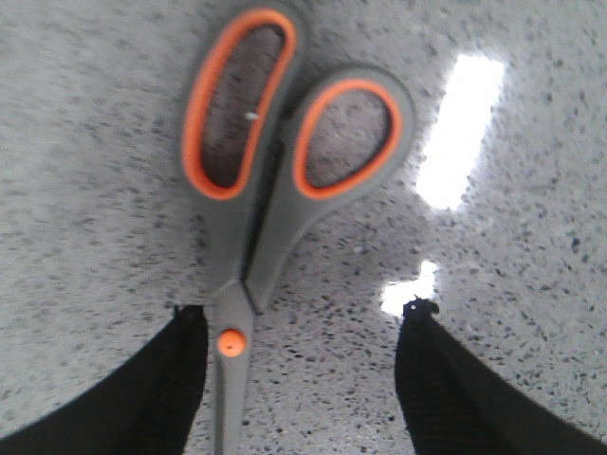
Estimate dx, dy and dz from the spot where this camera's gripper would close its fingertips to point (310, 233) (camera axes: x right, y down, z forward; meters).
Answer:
(0.003, -0.024, 0.058)

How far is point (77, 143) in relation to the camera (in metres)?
0.178

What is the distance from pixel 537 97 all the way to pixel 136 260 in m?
0.157

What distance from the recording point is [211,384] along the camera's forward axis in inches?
7.35

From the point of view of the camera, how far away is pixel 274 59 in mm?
166

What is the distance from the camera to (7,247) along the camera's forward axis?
18.9 centimetres

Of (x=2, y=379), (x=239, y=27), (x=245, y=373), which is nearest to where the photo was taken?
(x=239, y=27)

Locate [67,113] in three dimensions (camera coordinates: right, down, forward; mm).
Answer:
(-89, -36, 177)

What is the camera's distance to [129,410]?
0.071 meters

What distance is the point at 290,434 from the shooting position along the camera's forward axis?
0.188 meters

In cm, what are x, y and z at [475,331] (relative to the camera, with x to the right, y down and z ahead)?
(6.3, 4.5, 17.2)

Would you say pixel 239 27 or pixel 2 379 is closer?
pixel 239 27

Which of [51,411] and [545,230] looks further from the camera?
[51,411]

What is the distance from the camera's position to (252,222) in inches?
6.52

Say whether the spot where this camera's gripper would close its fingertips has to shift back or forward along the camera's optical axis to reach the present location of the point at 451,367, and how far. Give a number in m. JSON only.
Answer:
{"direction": "back", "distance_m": 0.030}

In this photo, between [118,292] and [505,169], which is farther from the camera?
[118,292]

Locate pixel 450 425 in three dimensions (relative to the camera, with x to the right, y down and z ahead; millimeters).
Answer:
(26, 38, 83)

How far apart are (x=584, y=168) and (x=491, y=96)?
4.0cm

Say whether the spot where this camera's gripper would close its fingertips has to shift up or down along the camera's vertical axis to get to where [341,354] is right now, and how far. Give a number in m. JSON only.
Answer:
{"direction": "down", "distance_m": 0.023}

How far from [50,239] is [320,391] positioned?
0.122m

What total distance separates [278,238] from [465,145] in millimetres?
72

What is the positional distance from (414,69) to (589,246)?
8.6cm

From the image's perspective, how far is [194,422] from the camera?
19.1cm

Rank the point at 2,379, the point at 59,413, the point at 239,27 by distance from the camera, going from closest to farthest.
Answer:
the point at 59,413, the point at 239,27, the point at 2,379

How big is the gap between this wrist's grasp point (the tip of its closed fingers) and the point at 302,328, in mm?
65

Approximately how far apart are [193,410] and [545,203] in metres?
0.131

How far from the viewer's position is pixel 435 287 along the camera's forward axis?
0.560ft
